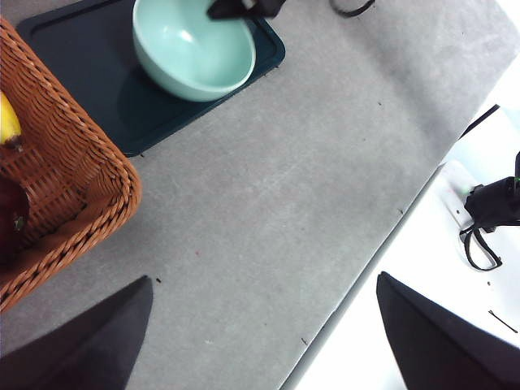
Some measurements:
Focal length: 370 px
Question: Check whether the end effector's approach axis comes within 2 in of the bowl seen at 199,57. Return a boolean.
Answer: false

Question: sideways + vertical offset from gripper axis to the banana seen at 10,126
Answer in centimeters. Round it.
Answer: To center the banana seen at 10,126 on the tool axis, the gripper moves 20 cm to the left and 2 cm up.

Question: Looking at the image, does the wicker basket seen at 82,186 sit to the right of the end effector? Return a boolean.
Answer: false

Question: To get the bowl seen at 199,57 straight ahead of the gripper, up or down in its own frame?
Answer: In the gripper's frame, pointing straight at the bowl seen at 199,57 requires the gripper to move up.

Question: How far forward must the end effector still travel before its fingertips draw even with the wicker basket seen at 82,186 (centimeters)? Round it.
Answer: Around 20 cm forward.

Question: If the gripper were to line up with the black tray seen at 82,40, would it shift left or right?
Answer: That's left.

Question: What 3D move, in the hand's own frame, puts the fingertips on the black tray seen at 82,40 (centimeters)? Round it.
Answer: Using the gripper's own axes, the move from the fingertips to the black tray seen at 82,40 is 19 cm to the left, 9 cm up and 30 cm forward.

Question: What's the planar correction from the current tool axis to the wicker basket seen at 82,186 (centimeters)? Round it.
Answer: The sideways and vertical offset from the gripper's axis to the wicker basket seen at 82,186 is 16 cm to the left and 3 cm down.

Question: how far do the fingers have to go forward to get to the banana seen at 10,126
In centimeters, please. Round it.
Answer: Something like 18 cm.

